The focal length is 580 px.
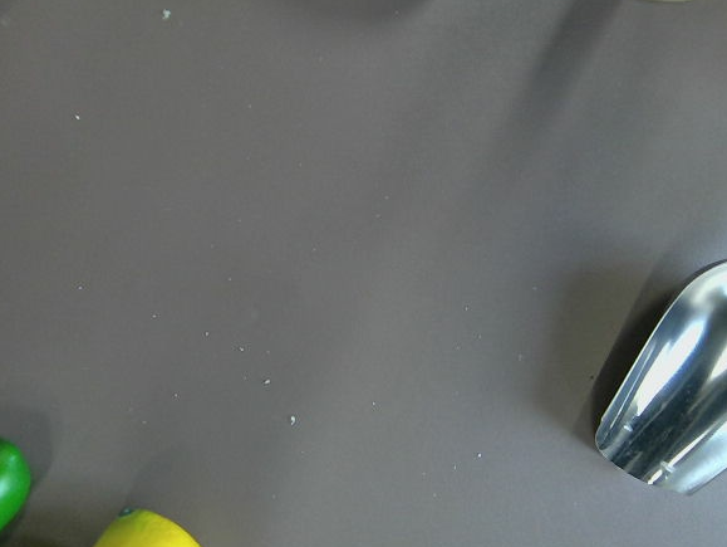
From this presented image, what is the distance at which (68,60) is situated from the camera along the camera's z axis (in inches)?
13.68

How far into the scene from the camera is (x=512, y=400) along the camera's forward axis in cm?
35.6

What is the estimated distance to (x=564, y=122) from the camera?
36.5 centimetres

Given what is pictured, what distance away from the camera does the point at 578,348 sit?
0.360 m

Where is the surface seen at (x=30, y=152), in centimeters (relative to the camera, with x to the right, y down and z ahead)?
(-20.0, -7.2, 34.4)

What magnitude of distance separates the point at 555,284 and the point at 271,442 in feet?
0.647

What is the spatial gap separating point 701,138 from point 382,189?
20.5 centimetres

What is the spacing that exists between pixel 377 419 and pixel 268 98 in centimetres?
20.6

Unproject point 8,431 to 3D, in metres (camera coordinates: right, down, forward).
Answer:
(-0.209, 0.093, 0.337)

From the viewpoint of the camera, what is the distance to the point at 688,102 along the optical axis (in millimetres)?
370

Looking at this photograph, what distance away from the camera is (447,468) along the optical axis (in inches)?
13.85

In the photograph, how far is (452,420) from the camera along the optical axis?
353 millimetres

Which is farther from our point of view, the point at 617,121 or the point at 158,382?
the point at 617,121

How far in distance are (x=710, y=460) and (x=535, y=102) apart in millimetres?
235

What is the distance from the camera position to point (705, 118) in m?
0.370

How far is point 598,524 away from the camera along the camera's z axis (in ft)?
1.168

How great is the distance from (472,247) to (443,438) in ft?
0.385

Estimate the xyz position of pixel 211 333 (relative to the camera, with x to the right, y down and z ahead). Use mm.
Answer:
(-91, 36, 346)

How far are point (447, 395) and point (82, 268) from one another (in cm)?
23.2
